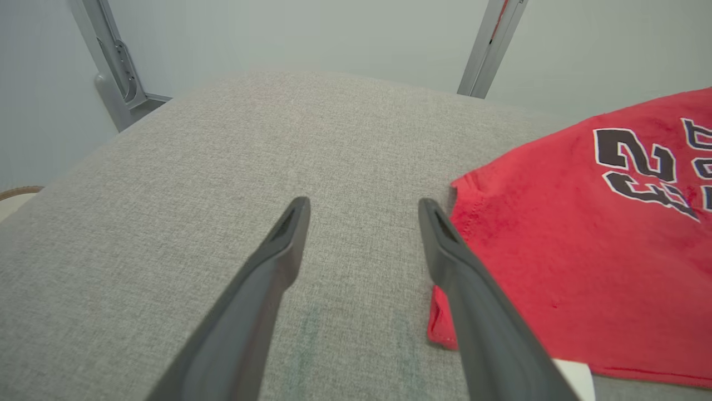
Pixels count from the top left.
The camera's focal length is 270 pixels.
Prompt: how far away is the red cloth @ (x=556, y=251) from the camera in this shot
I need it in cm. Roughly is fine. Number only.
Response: 18

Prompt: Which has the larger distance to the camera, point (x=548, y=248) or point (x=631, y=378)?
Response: point (x=548, y=248)

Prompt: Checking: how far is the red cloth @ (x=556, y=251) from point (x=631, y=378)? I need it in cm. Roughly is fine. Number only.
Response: 8

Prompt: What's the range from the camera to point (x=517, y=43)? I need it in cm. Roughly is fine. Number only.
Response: 59

